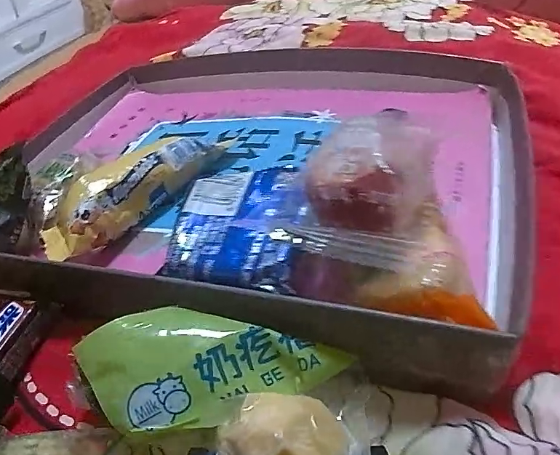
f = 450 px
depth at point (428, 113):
260 mm
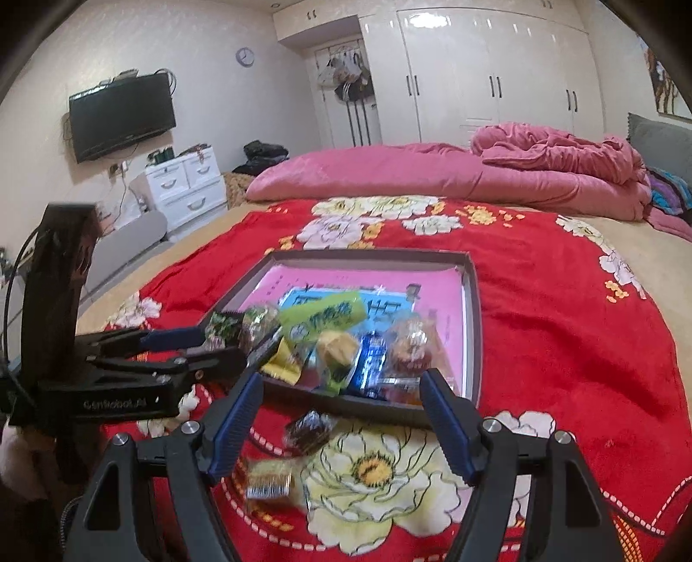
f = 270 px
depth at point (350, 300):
217 mm
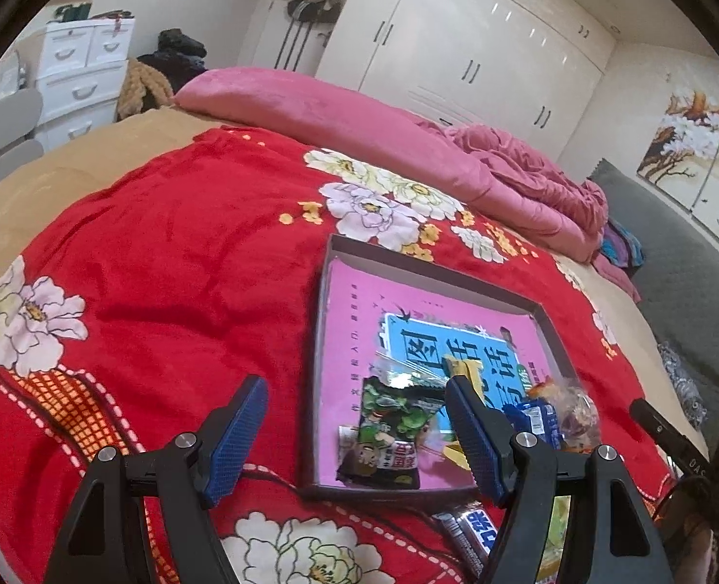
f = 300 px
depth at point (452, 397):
105 mm
